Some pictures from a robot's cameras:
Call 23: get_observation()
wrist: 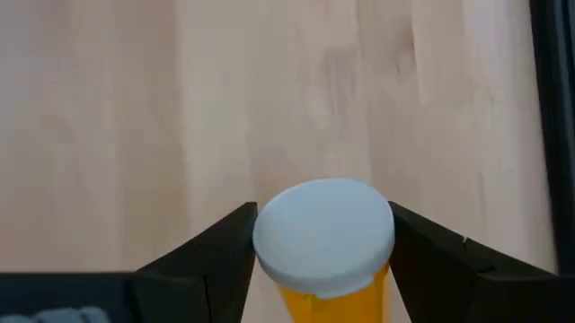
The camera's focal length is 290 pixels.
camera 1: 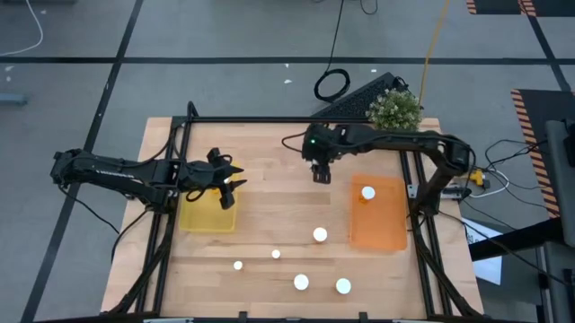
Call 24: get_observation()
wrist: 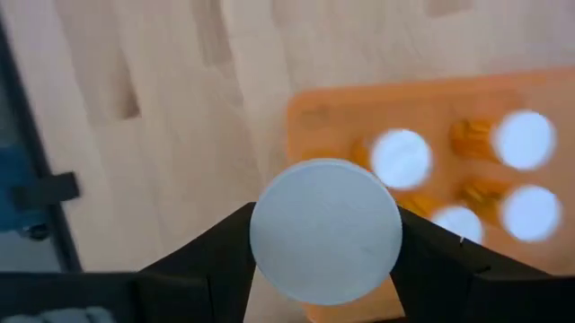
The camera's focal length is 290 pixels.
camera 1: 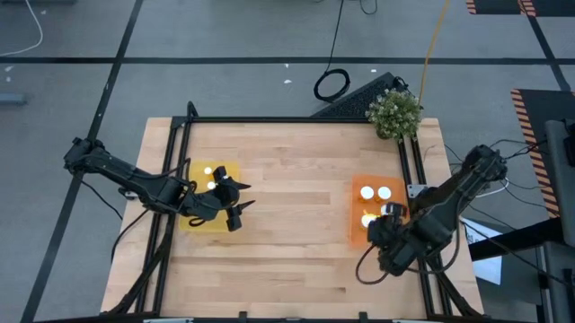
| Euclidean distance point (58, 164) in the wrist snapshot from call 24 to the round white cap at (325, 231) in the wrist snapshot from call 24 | 28.2 cm. |
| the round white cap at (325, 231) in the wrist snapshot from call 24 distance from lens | 9.0 cm. |
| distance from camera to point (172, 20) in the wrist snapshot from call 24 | 25.6 cm. |
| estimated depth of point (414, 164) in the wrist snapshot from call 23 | 23.2 cm. |
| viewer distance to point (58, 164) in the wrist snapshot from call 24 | 26.3 cm. |
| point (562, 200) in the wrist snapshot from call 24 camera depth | 30.4 cm. |
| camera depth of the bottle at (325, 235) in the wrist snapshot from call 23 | 8.2 cm. |
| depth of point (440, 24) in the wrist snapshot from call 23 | 24.2 cm. |
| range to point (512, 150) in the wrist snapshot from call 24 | 22.2 cm. |
